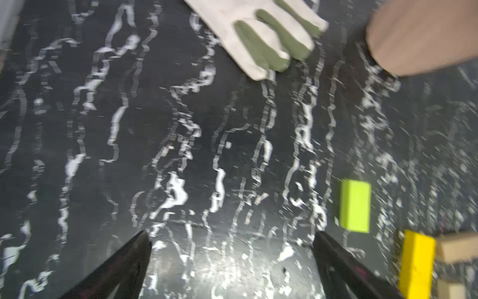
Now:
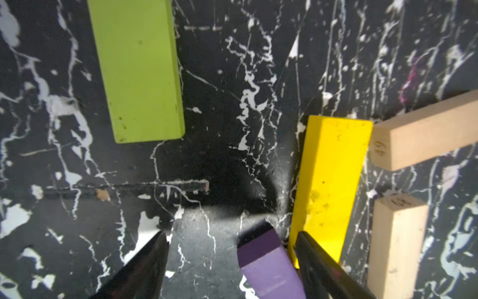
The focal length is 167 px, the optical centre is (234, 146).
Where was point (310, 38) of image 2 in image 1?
[405, 200]
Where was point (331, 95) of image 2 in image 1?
[414, 224]
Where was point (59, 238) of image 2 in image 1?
[300, 267]
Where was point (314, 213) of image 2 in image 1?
[417, 277]
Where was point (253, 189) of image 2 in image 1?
[382, 260]
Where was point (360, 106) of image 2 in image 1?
[425, 230]
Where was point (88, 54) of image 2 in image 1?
[333, 194]
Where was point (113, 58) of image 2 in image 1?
[354, 202]
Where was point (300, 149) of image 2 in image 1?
[402, 244]
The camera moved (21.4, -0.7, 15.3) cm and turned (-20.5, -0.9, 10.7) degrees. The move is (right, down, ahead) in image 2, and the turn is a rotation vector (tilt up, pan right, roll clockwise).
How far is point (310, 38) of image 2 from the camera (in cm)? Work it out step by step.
Same point in image 1: (405, 200)
Lens distortion: small, but non-square pixels can throw off triangulation
Estimated depth ≈ 8.9 cm
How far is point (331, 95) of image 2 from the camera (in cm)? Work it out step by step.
Same point in image 1: (414, 224)
Lens distortion: small, but non-square pixels can throw off triangulation
Estimated depth ≈ 9.8 cm
